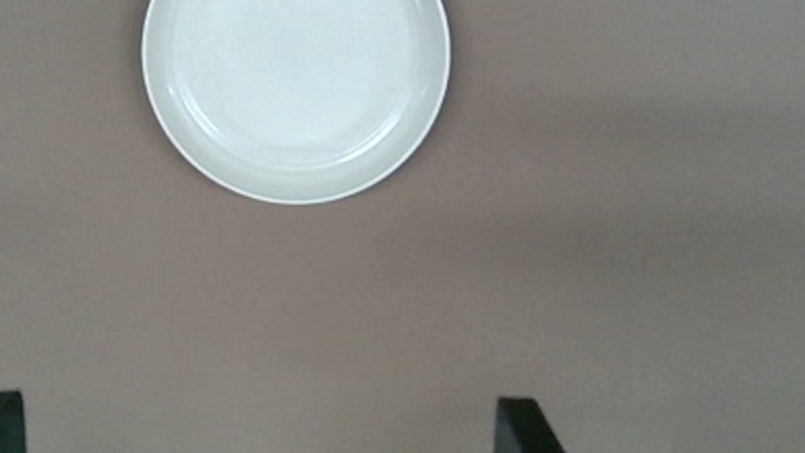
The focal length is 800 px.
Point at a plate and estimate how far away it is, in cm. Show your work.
Pixel: (294, 52)
Endpoints: (143, 52), (450, 52)
Size in pixels = 450 - 143 = 307 px
Real size: about 19.8 cm
Distance = focal length * real size / size in pixels = 800 * 19.8 / 307 = 51.6 cm
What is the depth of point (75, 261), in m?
0.578
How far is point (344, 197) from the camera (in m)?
0.542
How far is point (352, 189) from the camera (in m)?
0.542
